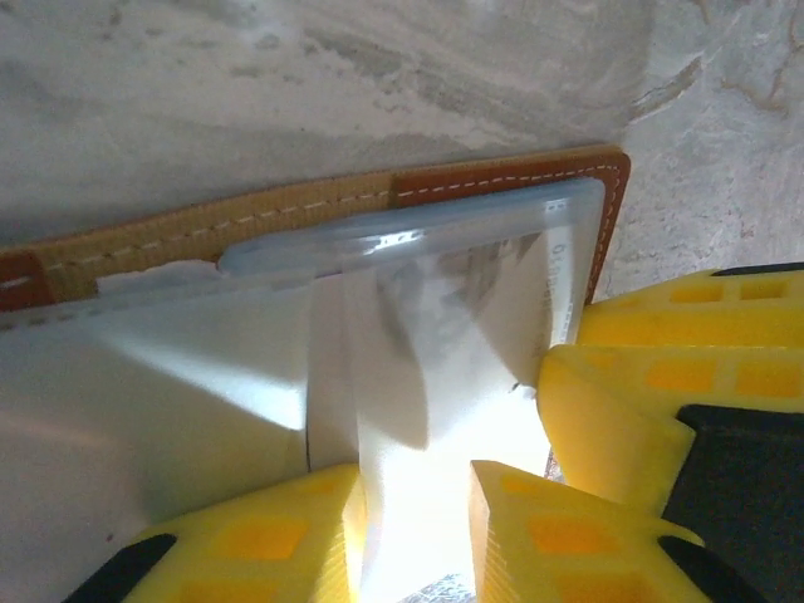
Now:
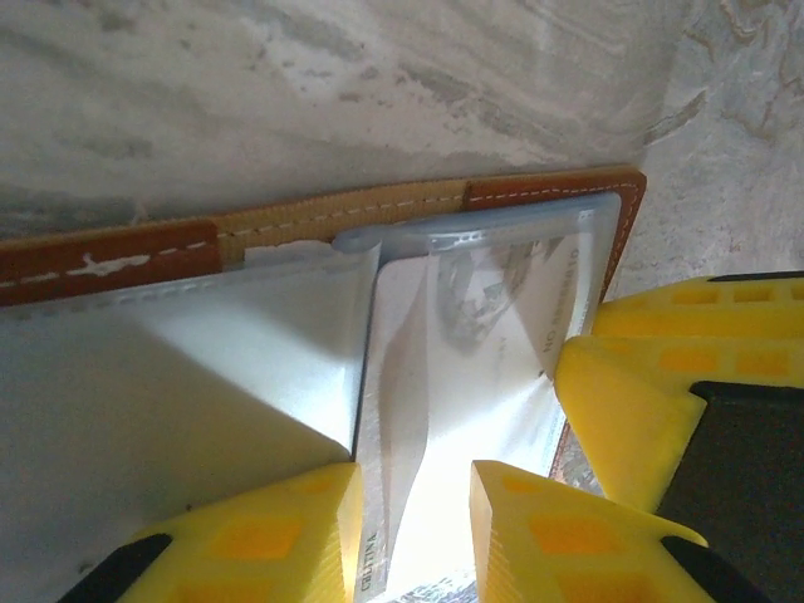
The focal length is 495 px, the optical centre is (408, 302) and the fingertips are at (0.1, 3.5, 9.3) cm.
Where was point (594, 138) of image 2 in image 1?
[568, 114]
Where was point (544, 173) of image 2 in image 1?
[496, 159]
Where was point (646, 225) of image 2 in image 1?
[639, 211]
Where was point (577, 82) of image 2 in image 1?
[540, 48]
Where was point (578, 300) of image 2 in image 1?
[559, 303]
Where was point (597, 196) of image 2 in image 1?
[568, 183]
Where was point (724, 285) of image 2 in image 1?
[729, 280]
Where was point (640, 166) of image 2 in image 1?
[623, 145]
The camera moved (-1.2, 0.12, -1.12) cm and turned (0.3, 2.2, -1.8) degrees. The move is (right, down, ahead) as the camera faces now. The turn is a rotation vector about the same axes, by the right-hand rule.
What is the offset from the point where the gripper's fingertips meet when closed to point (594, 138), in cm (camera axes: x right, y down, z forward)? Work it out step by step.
In image 1: (568, 114)
Lens distortion: small
Without the rotation = (568, 114) rotated by (-0.3, -2.2, 1.8) degrees = (553, 124)
Parallax in x = 553 - 594 = -41 px
Pixels from centre = 553 - 408 = 145 px
Depth = (focal length * move right - pixels from centre * move ahead) / parallax = (495 * (-1.2) - 145 * (-1.12)) / (-41) = (-594 - (-162.4)) / (-41) = -431.6 / (-41) = 10.5 cm
Right of the camera = (x - centre x) * depth / focal length = (594 - 408) * 10.5 / 495 = 3.9 cm
Down from the camera = (y - centre y) * depth / focal length = (138 - 302) * 10.5 / 495 = -3.5 cm
Offset = (right, down, depth) - fingertips = (3.9, -3.5, 10.5) - (0.1, 3.5, 9.3) = (3.8, -7.0, 1.2) cm
Between the fingers? no
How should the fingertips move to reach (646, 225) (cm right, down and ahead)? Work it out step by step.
In image 1: (639, 211)
Lens distortion: small
Without the rotation = (639, 211) rotated by (-0.3, -2.2, 1.8) degrees = (619, 222)
Parallax in x = 619 - 646 = -27 px
Pixels from centre = 619 - 408 = 211 px
Depth = (focal length * move right - pixels from centre * move ahead) / parallax = (495 * (-1.2) - 211 * (-1.12)) / (-27) = (-594 - (-236.32)) / (-27) = -357.68 / (-27) = 13.2 cm
Right of the camera = (x - centre x) * depth / focal length = (646 - 408) * 13.2 / 495 = 6.3 cm
Down from the camera = (y - centre y) * depth / focal length = (225 - 302) * 13.2 / 495 = -2.1 cm
Offset = (right, down, depth) - fingertips = (6.3, -2.1, 13.2) - (0.1, 3.5, 9.3) = (6.2, -5.6, 3.9) cm
Between the fingers? no
